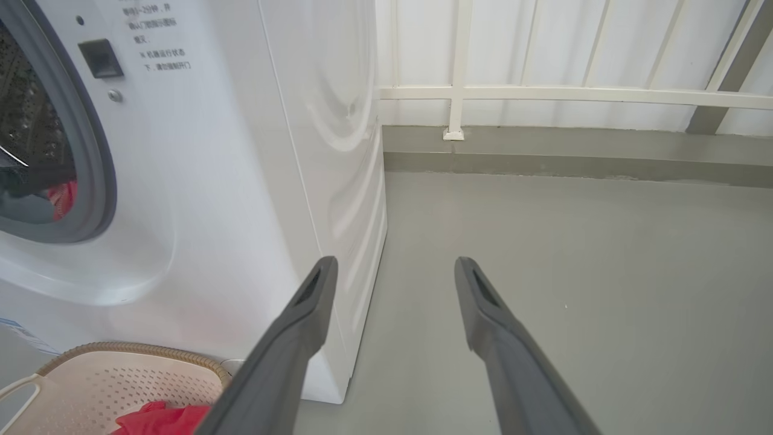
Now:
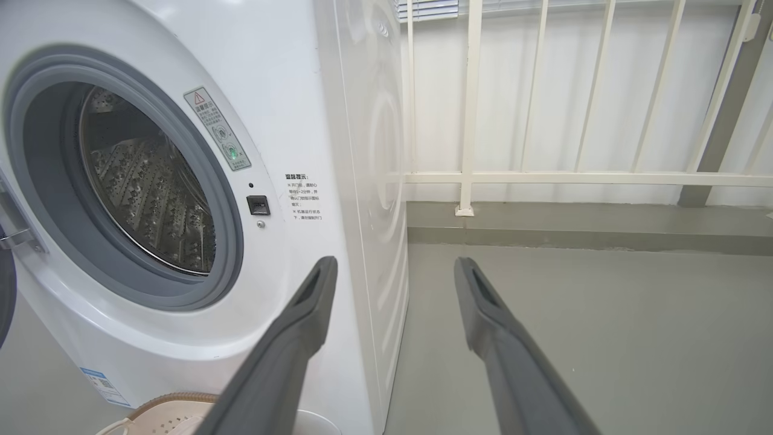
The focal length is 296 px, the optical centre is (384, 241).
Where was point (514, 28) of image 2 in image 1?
out of view
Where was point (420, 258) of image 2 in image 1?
[401, 187]
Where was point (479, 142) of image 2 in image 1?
[474, 49]
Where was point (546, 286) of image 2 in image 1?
[539, 217]
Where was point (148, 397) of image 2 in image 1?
[74, 347]
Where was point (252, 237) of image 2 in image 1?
[110, 122]
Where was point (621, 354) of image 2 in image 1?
[619, 290]
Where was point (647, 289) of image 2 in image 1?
[649, 221]
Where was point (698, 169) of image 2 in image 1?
[719, 87]
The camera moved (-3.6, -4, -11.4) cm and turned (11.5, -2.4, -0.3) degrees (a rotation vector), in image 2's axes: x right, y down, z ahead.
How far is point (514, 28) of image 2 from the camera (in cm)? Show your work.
Match in image 1: out of view, so can't triangulate
Estimated depth ~ 100.4 cm
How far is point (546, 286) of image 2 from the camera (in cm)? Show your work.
Match in image 1: (539, 217)
Lens distortion: small
Without the rotation = (539, 217) rotated by (-11.5, 2.4, 0.3) degrees = (556, 278)
Shift in x = 556 - 546 = 10 px
Pixels from centre = 556 - 384 = 172 px
Depth = (focal length * move right - pixels from centre * move ahead) / shift = (296 * (-3.6) - 172 * (-11.4)) / 10 = (-1065.6 - (-1960.8)) / 10 = 895.2 / 10 = 89.5 cm
